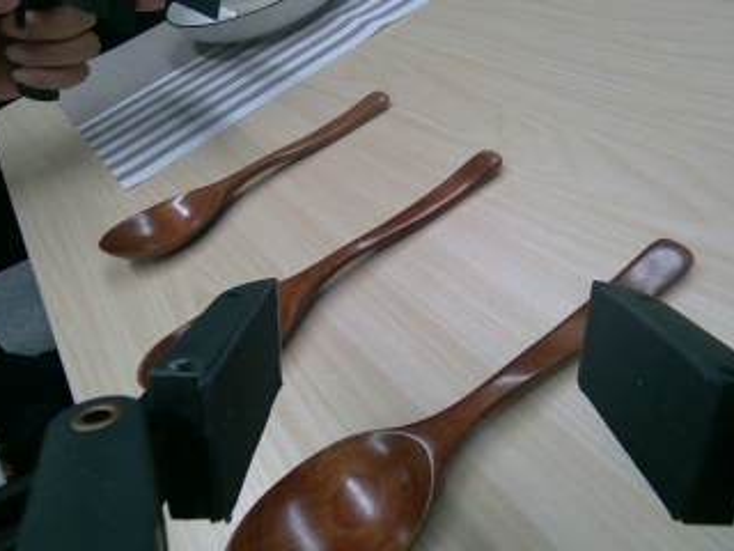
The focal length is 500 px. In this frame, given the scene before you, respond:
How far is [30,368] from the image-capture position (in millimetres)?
363

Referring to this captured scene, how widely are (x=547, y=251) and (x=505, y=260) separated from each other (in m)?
0.017

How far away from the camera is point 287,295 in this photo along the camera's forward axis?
0.208 m

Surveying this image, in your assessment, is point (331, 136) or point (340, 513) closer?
point (340, 513)

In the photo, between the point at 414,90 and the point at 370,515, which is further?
the point at 414,90

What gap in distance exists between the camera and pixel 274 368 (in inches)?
3.81

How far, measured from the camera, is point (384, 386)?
0.590 ft

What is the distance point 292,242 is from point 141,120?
23.7 cm

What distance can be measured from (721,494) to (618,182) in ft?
0.562

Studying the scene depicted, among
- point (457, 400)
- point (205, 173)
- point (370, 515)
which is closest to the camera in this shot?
point (370, 515)

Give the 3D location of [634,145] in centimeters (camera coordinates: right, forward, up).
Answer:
(12.3, 22.4, 5.9)

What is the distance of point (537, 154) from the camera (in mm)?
238

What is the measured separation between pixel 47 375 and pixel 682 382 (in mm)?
398

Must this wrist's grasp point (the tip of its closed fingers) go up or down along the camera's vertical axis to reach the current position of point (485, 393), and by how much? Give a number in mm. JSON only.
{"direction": "down", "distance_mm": 31}

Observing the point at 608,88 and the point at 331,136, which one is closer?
the point at 608,88

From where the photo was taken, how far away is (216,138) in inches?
13.57

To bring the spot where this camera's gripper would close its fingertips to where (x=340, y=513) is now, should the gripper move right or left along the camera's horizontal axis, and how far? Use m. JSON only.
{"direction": "left", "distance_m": 0.020}

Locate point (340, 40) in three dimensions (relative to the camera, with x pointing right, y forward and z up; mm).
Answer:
(-21, 396, 187)

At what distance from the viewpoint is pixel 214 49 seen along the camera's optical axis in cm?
46.6

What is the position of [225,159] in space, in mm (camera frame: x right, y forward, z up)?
(-90, 322, 74)

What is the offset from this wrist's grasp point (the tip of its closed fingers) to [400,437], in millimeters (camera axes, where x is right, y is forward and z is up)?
(-2, 41, -43)

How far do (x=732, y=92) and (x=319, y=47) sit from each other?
0.287 metres

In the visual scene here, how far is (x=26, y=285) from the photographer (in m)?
1.453

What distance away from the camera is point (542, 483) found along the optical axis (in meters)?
0.143

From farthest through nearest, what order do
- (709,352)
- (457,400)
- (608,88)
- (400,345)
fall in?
(608,88) > (400,345) > (457,400) > (709,352)

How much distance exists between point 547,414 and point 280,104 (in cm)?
27.9

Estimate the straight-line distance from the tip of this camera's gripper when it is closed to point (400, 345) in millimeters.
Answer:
80
